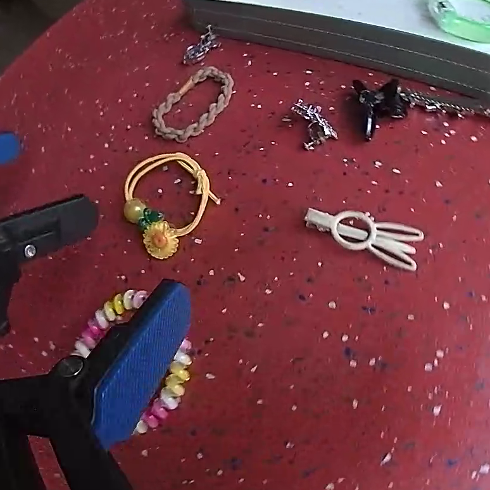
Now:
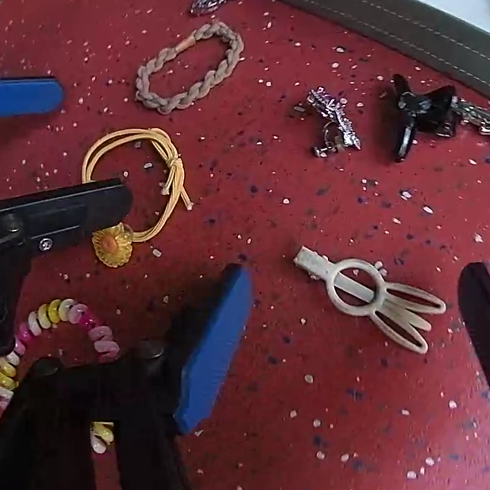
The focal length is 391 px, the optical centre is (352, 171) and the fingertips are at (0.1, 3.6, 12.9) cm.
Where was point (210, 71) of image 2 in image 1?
[212, 104]
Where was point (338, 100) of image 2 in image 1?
[314, 107]
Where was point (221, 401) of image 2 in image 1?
[269, 336]
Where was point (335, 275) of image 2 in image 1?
[336, 224]
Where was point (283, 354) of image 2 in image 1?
[309, 291]
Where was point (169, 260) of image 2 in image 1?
[209, 244]
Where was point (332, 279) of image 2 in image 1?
[335, 227]
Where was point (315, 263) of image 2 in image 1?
[320, 218]
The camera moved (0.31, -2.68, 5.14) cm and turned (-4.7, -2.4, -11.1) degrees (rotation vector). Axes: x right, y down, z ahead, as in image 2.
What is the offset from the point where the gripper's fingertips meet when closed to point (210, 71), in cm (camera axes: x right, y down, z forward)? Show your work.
Same point in image 1: (212, 104)
Lens distortion: significant, but it mostly cancels in the depth
Corrected for the turn = (212, 104) rotated by (4.7, 2.4, 11.1) degrees = (246, 47)
Disparity in x = 246 - 210 = 36 px
Pixels from centre = 246 - 352 = -106 px
Depth = (focal length · move right - pixels from centre · move ahead) / disparity = (391 · 0.31 - (-106) · 5.14) / 36 = (121.21 - (-544.84)) / 36 = 666.05 / 36 = 18.5 cm
Right of the camera ≈ -7.2 cm
Down from the camera ≈ -5.1 cm
Offset = (right, down, depth) - fingertips = (-7.2, -5.1, 18.5) - (0.1, 3.6, 12.9) = (-7.3, -8.7, 5.6) cm
Between the fingers? no
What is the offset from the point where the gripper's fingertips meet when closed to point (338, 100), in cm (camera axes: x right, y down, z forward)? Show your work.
Same point in image 1: (314, 107)
Lens distortion: small
Corrected for the turn = (314, 107) rotated by (4.7, 2.4, 11.1) degrees = (346, 69)
Disparity in y = 69 - 100 = -31 px
Pixels from centre = 69 - 171 = -102 px
Depth = (focal length · move down - pixels from centre · move ahead) / disparity = (391 · (-2.68) - (-102) · 5.14) / (-31) = (-1047.88 - (-524.28)) / (-31) = -523.6 / (-31) = 16.9 cm
Right of the camera = (x - centre x) · depth / focal length = (338 - 352) · 16.9 / 391 = -0.6 cm
Down from the camera = (y - centre y) · depth / focal length = (100 - 171) · 16.9 / 391 = -3.1 cm
Offset = (right, down, depth) - fingertips = (-0.6, -3.1, 16.9) - (0.1, 3.6, 12.9) = (-0.7, -6.7, 4.0) cm
Between the fingers? no
